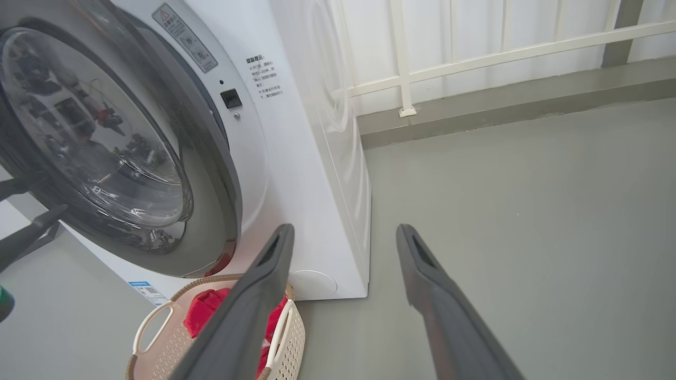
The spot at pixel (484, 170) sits 853 mm from the camera.
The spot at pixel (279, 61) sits 294 mm from the camera.
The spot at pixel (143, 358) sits 467 mm from the camera.
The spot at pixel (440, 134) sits 1115 mm from the camera.
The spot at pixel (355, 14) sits 1026 mm from the camera.
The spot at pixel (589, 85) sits 983 mm from the camera.
